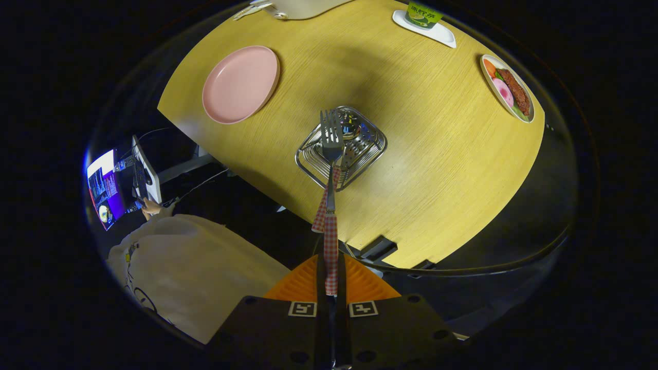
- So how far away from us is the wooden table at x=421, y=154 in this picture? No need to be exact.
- 25 centimetres
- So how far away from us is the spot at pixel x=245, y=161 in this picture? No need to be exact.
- 31 centimetres
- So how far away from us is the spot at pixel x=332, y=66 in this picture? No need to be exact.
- 20 centimetres
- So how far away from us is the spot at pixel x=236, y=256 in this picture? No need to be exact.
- 20 centimetres
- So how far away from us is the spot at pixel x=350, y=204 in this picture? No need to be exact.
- 31 centimetres
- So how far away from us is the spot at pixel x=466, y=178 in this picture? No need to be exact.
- 24 centimetres
